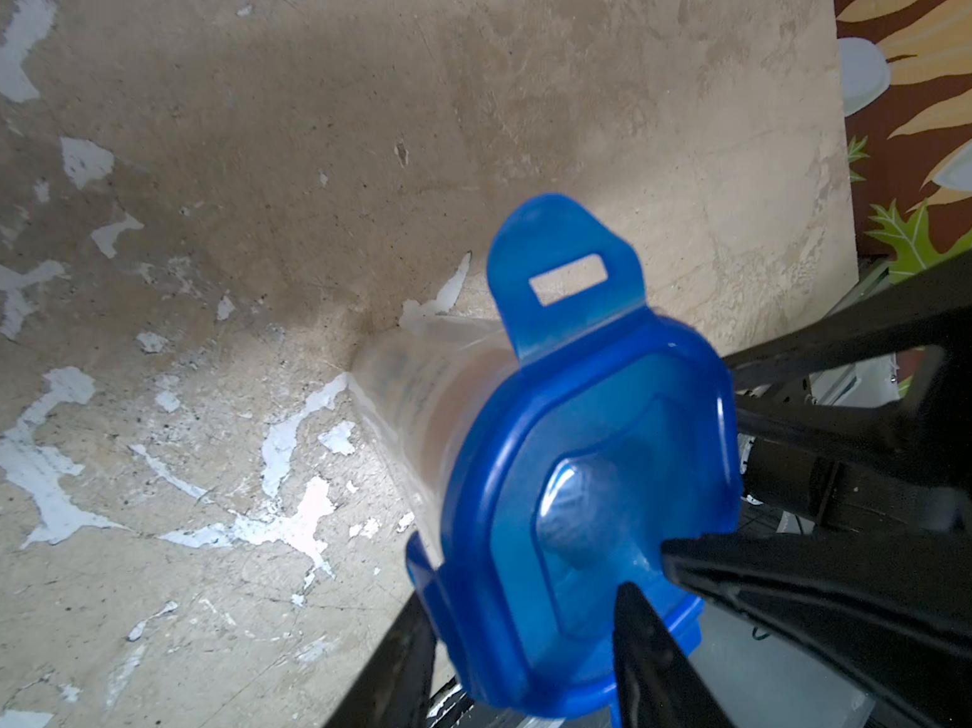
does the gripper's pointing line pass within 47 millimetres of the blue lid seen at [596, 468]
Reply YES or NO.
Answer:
YES
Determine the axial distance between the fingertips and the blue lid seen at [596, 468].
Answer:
About 0.8 centimetres, forward only.
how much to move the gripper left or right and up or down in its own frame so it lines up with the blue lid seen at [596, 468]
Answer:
The gripper should go 1.5 centimetres right and 3.1 centimetres up.
